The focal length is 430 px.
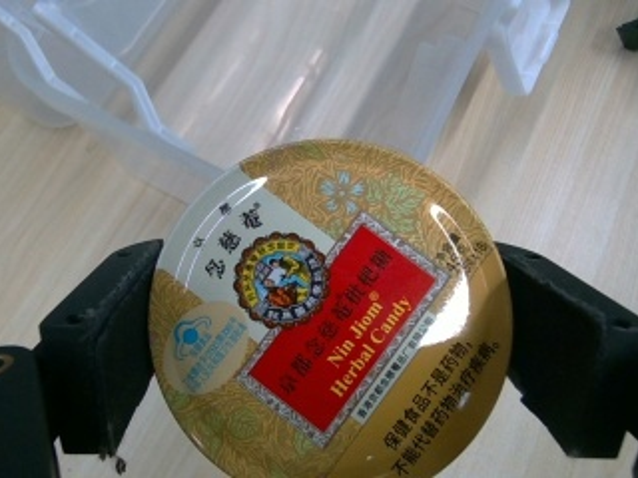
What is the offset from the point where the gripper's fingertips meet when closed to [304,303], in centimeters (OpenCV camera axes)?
(-0.4, 0.5, -3.3)

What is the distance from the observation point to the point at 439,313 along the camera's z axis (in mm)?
82

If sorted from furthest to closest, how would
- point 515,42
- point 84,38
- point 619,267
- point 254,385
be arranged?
1. point 619,267
2. point 515,42
3. point 84,38
4. point 254,385

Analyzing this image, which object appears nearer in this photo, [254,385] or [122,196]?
[254,385]

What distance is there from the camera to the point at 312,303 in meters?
0.080

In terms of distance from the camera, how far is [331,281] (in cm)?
8.0

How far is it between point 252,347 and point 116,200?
0.226 meters

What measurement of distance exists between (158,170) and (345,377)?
20.6 centimetres

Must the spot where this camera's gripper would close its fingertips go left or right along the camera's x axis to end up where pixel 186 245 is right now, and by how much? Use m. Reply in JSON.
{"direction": "left", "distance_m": 0.026}

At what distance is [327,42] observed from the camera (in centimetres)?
30.2

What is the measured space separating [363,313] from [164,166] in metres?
0.194

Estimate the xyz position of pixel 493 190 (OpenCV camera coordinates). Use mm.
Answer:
(106, -30, 274)

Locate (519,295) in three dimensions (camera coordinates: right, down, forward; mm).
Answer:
(39, 11, 88)

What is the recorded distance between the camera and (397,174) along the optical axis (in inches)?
3.26

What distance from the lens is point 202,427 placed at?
77 millimetres

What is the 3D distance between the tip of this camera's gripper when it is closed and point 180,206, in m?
0.178

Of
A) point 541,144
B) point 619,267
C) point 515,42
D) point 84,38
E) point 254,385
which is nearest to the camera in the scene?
point 254,385

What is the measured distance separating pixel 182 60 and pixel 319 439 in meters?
0.288

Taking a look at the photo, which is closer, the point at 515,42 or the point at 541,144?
the point at 515,42

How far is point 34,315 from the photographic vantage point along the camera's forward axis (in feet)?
0.801

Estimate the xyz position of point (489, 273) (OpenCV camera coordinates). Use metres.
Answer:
(0.031, 0.006, 0.083)

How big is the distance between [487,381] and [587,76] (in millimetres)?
293

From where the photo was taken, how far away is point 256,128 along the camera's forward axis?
0.283 m

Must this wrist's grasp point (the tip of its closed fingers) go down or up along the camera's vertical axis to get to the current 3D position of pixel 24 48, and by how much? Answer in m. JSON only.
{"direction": "up", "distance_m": 0.086}

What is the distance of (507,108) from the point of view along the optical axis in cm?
29.1

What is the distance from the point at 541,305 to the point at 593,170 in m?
0.241
